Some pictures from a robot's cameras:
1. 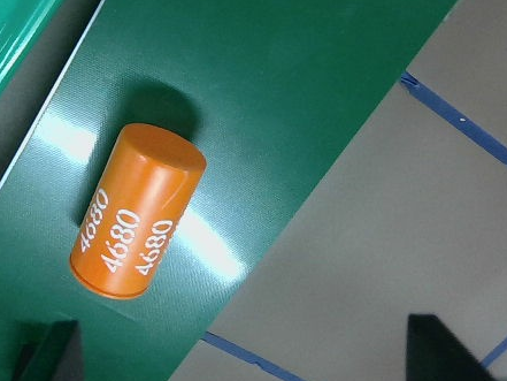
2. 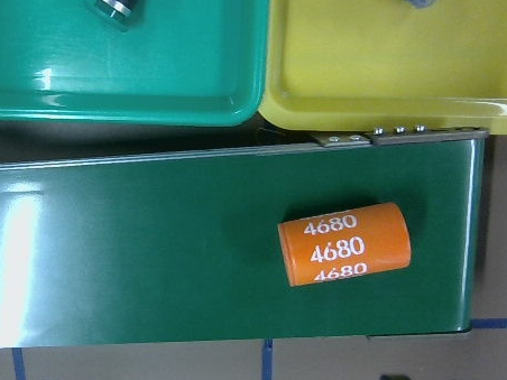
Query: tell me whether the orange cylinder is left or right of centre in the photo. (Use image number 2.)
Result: right
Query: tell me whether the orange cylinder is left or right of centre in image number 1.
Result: left
